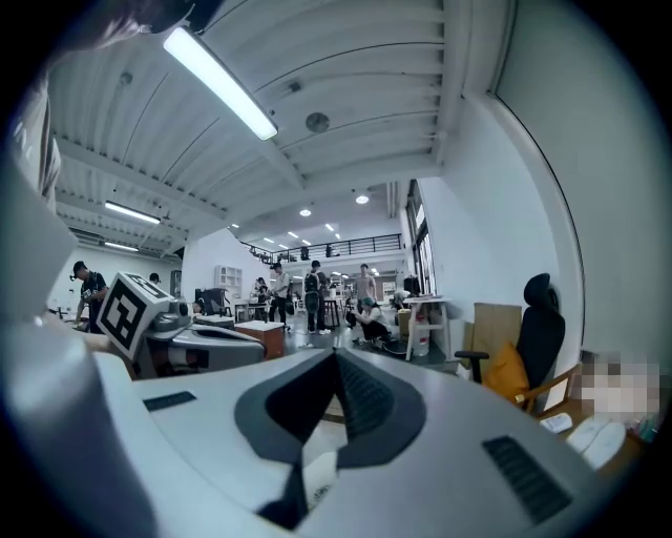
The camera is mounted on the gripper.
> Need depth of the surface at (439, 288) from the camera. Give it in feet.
8.0
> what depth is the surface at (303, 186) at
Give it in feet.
7.2
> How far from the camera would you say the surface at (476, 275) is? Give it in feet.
4.2
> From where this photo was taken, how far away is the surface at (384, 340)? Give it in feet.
7.2
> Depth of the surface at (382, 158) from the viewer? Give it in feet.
6.1
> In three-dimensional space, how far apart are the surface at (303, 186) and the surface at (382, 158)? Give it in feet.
3.9
